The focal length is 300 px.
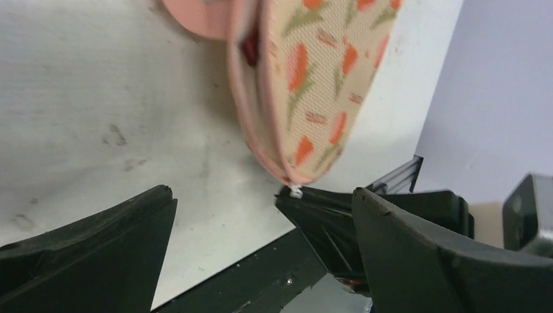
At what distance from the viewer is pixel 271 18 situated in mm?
152

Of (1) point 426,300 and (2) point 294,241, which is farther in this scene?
(2) point 294,241

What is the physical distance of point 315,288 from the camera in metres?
0.48

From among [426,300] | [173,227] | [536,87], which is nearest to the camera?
[426,300]

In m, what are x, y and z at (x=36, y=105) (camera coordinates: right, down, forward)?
(-0.109, -0.023, 0.134)

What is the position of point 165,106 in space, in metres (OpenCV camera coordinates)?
(-0.067, -0.031, 0.182)

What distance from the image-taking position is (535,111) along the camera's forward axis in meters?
0.56

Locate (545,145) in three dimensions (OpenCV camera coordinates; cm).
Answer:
(50.1, -2.0, 56.1)

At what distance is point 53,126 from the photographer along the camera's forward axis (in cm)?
14.1

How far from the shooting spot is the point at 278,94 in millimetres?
174

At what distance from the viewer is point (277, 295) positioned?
388mm

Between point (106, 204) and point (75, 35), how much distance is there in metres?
0.09

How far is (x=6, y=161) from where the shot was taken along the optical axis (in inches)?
5.21

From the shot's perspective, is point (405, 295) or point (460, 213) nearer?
point (405, 295)

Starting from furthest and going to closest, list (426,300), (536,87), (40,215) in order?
(536,87) > (40,215) > (426,300)

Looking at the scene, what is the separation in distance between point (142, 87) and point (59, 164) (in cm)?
5.8

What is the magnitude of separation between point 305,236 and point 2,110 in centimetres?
20.1

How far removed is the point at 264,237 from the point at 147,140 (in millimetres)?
182

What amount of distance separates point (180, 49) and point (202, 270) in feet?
0.61

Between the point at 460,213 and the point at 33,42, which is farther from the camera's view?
the point at 460,213

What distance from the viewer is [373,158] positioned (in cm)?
48.3

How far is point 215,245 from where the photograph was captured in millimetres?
264

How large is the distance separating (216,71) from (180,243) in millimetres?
133
